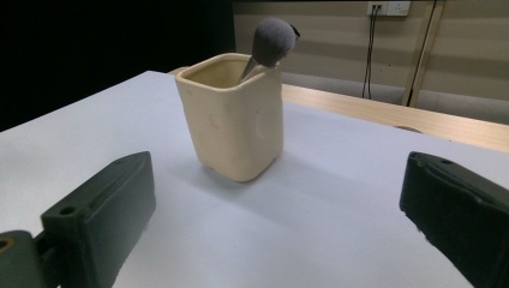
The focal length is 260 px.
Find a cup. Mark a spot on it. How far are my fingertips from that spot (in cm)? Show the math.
Where the fingertips would meet: pixel (274, 158), depth ≈ 11.2 cm
Cup: pixel (233, 117), depth ≈ 22.2 cm
Ahead = object depth − fingertip depth = 22.2 − 11.2 = 11.0 cm
Right of the fingertips ≈ -2.6 cm
Down from the fingertips ≈ -2.9 cm
Total distance = √(ahead² + right² + down²) = √(11.0² + (-2.6)² + (-2.9)²) = 11.7 cm
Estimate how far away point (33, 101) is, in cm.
69.6
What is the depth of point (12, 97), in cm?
66.0
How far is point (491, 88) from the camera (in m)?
1.138
